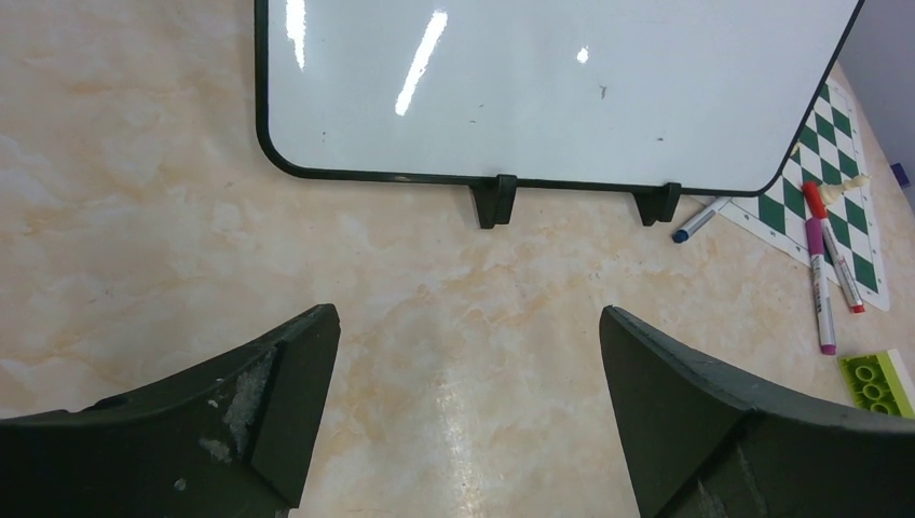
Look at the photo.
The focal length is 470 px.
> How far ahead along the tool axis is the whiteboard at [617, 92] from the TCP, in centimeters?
19.4 centimeters.
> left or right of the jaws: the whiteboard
Right.
